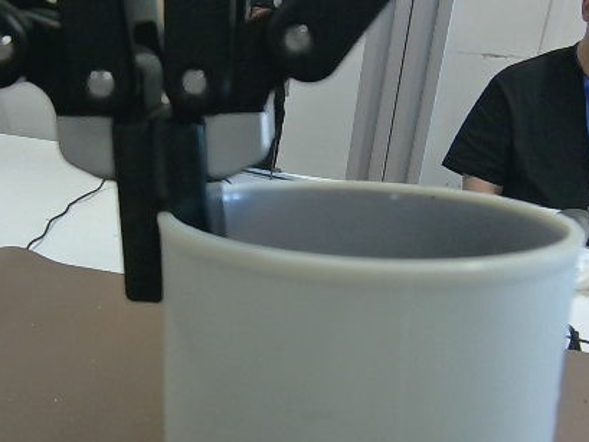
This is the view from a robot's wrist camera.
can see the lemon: no
